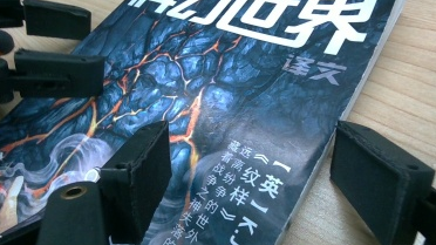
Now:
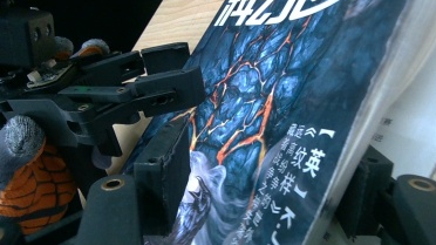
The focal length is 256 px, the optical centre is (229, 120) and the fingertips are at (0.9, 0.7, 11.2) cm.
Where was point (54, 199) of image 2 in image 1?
out of view
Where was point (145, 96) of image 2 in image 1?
[28, 77]
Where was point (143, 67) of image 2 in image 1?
[22, 19]
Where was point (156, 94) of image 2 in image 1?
[43, 77]
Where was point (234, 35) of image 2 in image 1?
[153, 22]
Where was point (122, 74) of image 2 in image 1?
out of view
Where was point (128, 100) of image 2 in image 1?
[1, 76]
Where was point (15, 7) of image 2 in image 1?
out of view
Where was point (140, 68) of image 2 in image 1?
[16, 19]
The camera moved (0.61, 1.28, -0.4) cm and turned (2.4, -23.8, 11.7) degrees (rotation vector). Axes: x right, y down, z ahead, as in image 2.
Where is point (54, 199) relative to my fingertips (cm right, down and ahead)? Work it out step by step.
Same point in image 1: out of view, so can't triangulate
Depth by eye ≈ 18.7 cm
Right of the camera ≈ -12.9 cm
Down from the camera ≈ 5.9 cm
From the fingertips = (right, down, depth) − fingertips = (-12.9, 5.9, 18.7) − (0.9, 0.7, 11.2) = (-13.8, 5.2, 7.5) cm
Between the fingers? no
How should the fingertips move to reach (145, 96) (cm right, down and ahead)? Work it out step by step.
Same point in image 1: (28, 77)
Lens distortion: small
Corrected for the turn = (28, 77) rotated by (-2.4, 23.8, -11.7) degrees = (161, 119)
Parallax in y = 119 − 96 = 23 px
Pixels from centre = 119 − 120 = -1 px
Depth = (focal length × move down − pixels from centre × move ahead) / parallax = (256 × 1.28 − (-1) × (-0.4)) / 23 = (327.68 − 0.4) / 23 = 327.28 / 23 = 14.2 cm
Right of the camera = (x − centre x) × depth / focal length = (145 − 229) × 14.2 / 256 = -4.7 cm
Down from the camera = (y − centre y) × depth / focal length = (96 − 120) × 14.2 / 256 = -1.3 cm
From the fingertips = (right, down, depth) − fingertips = (-4.7, -1.3, 14.2) − (0.9, 0.7, 11.2) = (-5.6, -2.0, 3.0) cm
Between the fingers? no
